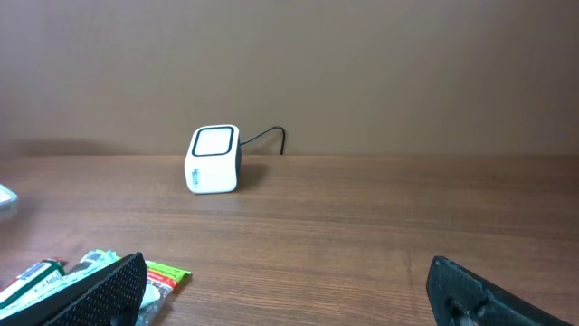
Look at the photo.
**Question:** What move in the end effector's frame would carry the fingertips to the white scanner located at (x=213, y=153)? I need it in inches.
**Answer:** left: 5.1 / down: 5.0 / forward: 15.7

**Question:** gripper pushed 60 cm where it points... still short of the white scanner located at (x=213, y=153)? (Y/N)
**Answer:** N

